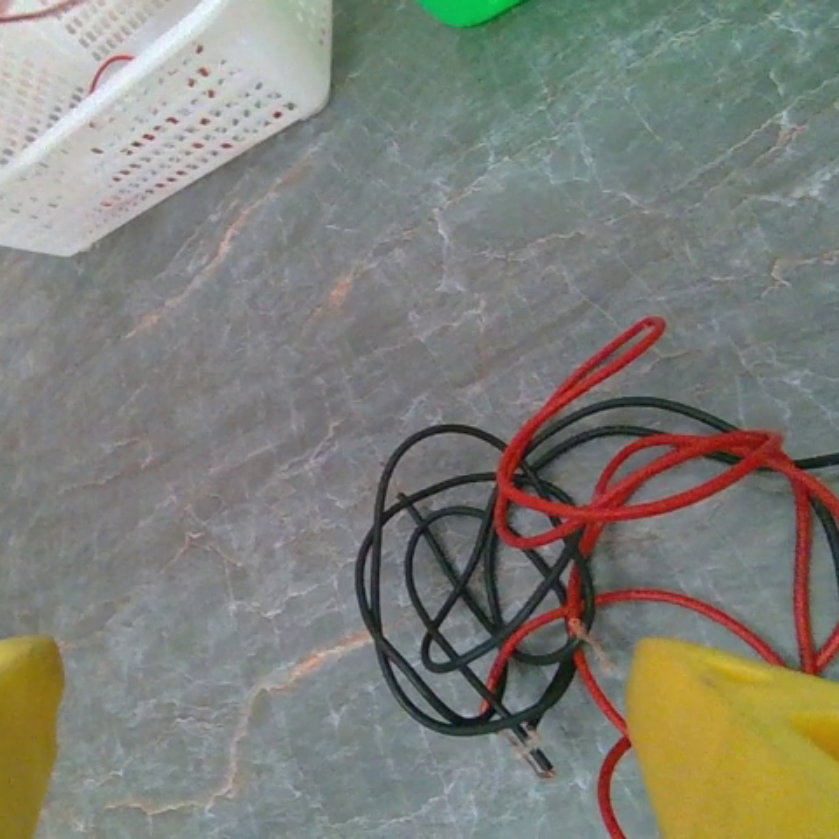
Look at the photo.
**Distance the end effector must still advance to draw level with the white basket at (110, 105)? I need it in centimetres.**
31.3 cm

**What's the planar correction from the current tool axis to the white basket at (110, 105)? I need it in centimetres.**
left: 12.0 cm, up: 6.2 cm

